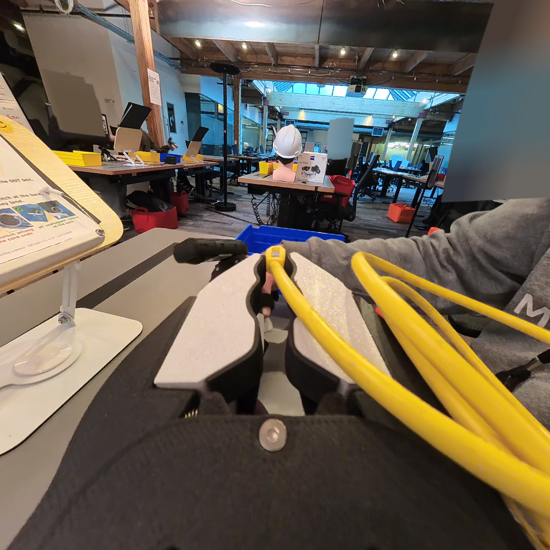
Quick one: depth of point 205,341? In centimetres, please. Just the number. 7.5
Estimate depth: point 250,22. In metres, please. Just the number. 3.315
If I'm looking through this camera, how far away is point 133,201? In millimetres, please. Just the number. 2544
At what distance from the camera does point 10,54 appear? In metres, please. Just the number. 4.847
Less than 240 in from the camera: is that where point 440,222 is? yes
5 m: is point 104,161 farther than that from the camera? no
